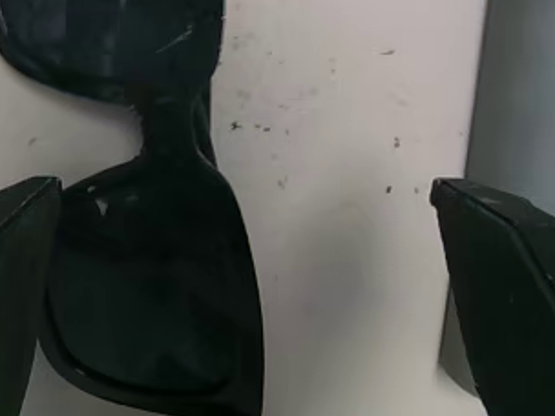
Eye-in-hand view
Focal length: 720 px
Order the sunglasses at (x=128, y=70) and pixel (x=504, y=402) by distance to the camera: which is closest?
pixel (x=504, y=402)
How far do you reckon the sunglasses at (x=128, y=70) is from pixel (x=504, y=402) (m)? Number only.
0.095
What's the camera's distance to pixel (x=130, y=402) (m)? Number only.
0.177
